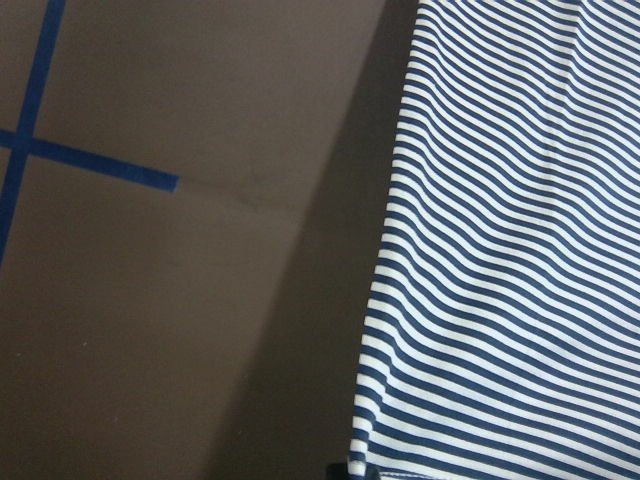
between the point at <327, 156> and the point at <535, 426> which is further from camera Answer: the point at <327, 156>
What distance separates the point at <179, 422> from the camera? Answer: 26.6 centimetres
What's the camera depth reading for the point at <229, 263>? Answer: 26.3 centimetres
Determine whether the point at <416, 55> is located at a distance greater than 10 centimetres from the camera. Write 1 for yes and 0 for no. Answer: 1
What's the range from the camera to the point at <258, 336>? Answer: 26.3 centimetres
What is the distance between the camera and the point at <303, 175>? Answer: 26.0 centimetres
What is the true 3D distance from the point at <258, 336> to the point at <179, 422>? Answer: 6.8 centimetres
